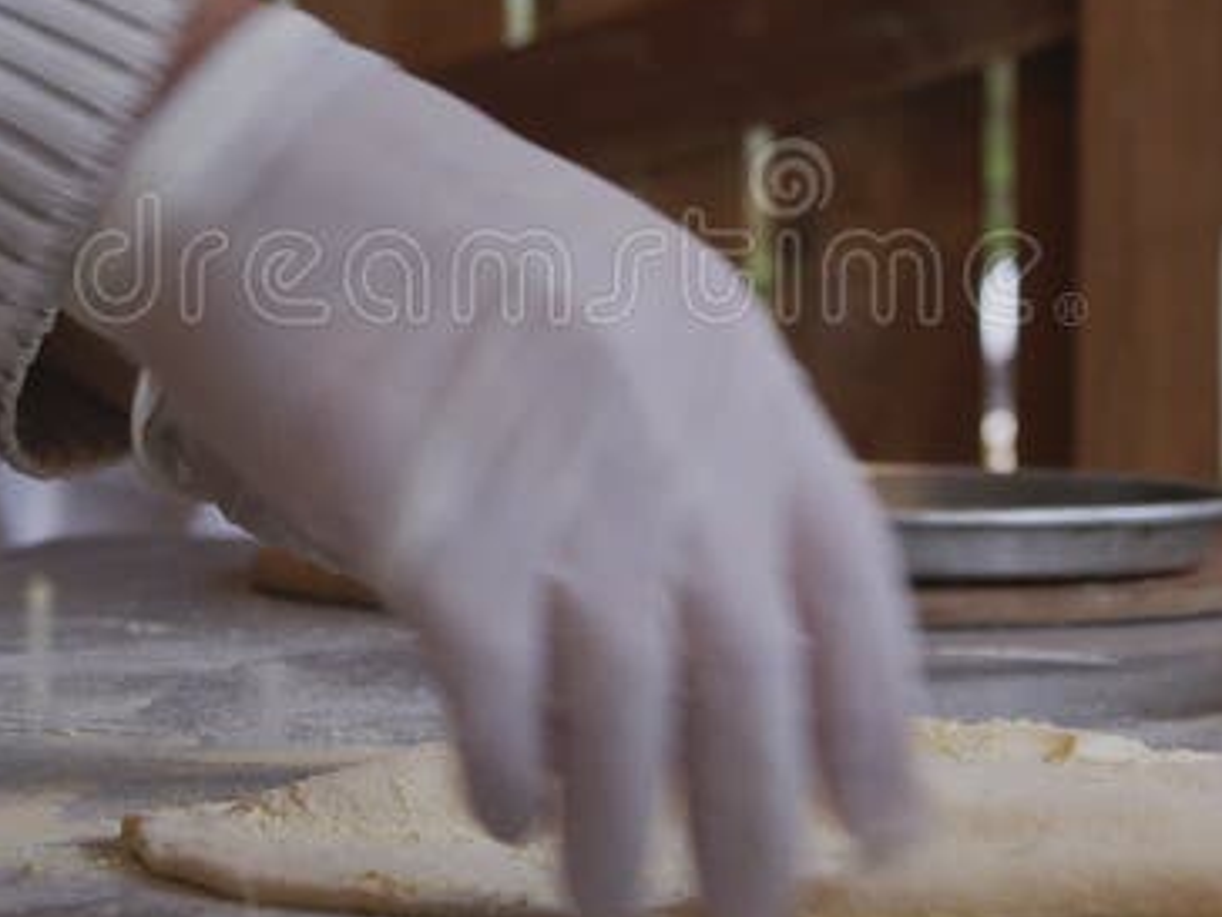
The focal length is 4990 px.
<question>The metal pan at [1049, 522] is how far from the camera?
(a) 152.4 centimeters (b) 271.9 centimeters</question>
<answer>a</answer>
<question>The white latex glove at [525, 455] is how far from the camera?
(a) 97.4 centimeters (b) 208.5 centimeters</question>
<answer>a</answer>
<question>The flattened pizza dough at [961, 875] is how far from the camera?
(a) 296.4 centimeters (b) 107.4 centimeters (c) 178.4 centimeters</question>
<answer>b</answer>
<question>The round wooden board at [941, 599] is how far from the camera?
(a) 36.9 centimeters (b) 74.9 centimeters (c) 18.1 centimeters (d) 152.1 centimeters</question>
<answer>d</answer>
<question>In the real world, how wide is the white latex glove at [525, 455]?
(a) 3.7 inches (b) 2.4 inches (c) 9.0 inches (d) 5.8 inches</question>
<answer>a</answer>
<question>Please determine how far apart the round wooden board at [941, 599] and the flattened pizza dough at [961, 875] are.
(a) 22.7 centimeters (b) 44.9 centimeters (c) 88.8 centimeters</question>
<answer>b</answer>
